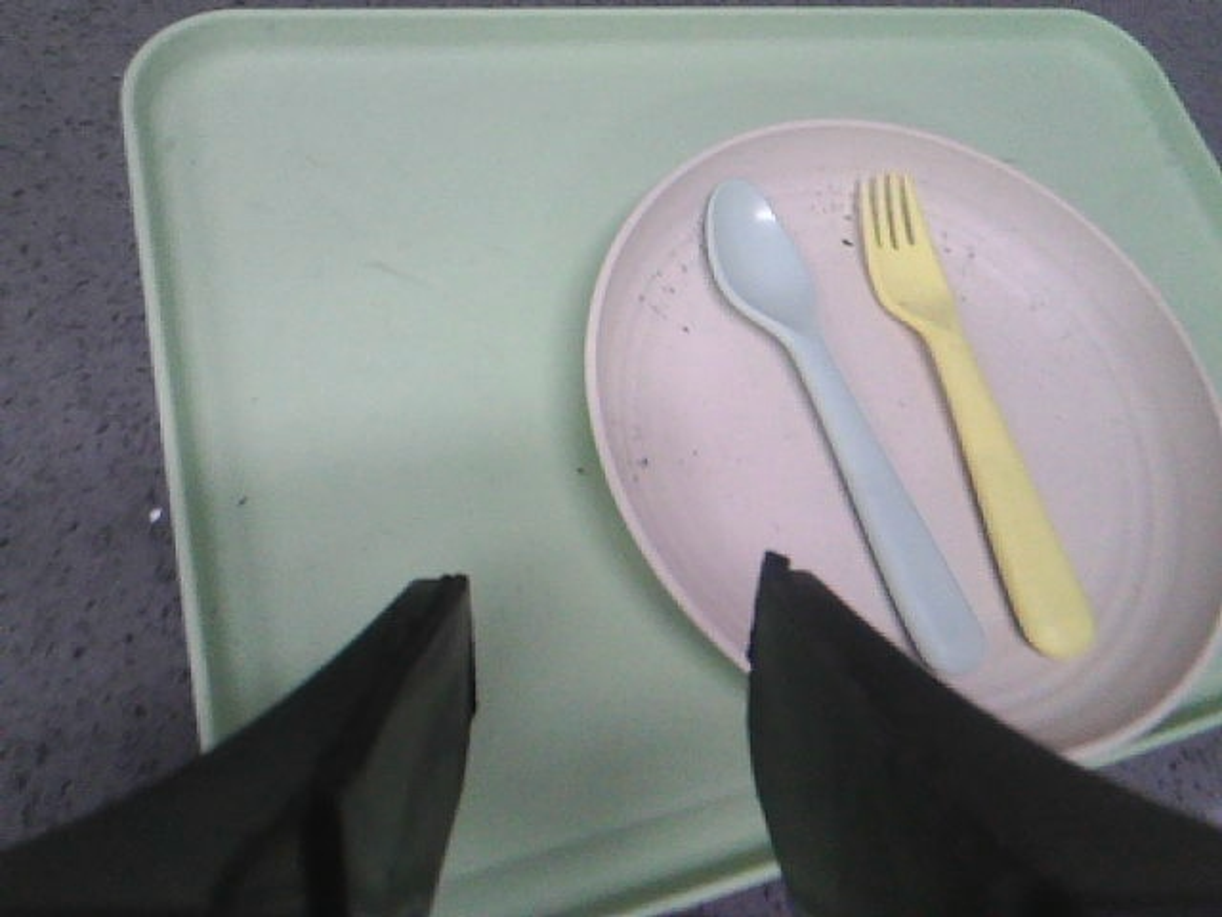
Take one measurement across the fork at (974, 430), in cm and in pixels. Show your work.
True span ≈ 15.8 cm
Edge pixels: (870, 180), (1069, 656)
Span in pixels = √((1069 − 870)² + (656 − 180)²) = 516 px
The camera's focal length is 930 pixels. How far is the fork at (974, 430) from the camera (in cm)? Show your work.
Distance = focal length × true span ÷ span in pixels = 930 × 15.8 ÷ 516 = 28.5 cm
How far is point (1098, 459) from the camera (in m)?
0.30
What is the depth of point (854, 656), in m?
0.09
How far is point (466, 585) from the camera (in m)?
0.11
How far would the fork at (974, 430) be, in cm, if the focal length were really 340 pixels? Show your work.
Distance = focal length × true span ÷ span in pixels = 340 × 15.8 ÷ 516 = 10.4 cm
